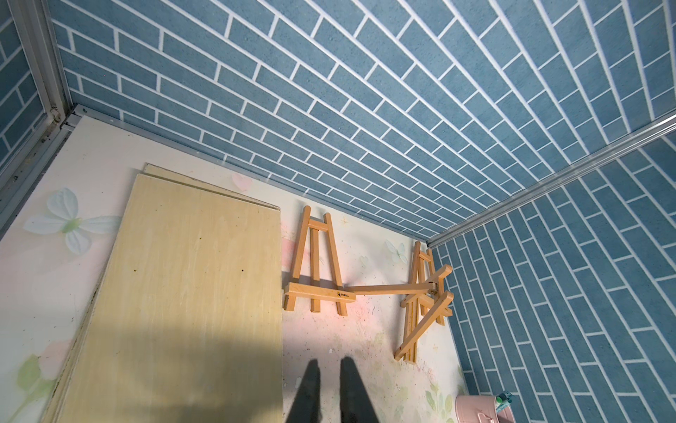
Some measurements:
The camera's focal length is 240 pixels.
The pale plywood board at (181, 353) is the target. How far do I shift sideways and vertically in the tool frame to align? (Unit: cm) left by 24.5 centimeters and down by 26.2 centimeters
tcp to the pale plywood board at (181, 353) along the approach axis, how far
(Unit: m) around 0.198 meters
